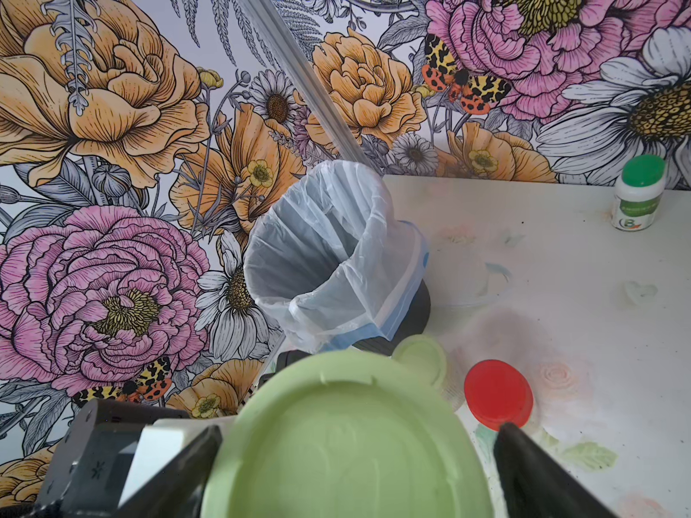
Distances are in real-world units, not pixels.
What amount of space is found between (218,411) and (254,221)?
0.441 m

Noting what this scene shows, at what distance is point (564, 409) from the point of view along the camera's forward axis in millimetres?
366

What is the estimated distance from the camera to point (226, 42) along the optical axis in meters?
0.582

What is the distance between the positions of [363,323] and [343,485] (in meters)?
0.268

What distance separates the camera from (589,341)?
38.7cm

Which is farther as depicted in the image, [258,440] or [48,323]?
[48,323]

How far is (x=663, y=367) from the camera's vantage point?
0.335 m

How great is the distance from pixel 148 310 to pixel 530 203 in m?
0.761

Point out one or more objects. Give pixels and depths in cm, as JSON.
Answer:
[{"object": "red lid", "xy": [496, 398], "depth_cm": 30.7}, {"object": "green lid", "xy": [422, 359], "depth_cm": 37.2}, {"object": "green cap", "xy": [644, 168], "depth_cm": 36.4}]

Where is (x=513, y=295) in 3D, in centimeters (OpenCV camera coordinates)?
(28.4, 5.9, 47.4)

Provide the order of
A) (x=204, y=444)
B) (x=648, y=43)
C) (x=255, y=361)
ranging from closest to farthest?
(x=204, y=444), (x=648, y=43), (x=255, y=361)

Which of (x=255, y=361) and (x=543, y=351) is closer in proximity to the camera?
(x=543, y=351)

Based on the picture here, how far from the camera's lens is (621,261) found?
41.3 cm

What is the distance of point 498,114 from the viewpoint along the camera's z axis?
0.501 metres

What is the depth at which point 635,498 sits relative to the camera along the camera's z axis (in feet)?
0.970

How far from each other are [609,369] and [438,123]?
0.480 meters

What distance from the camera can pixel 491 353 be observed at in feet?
1.469

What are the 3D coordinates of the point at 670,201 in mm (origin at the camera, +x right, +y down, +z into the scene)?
(490, -81, 417)
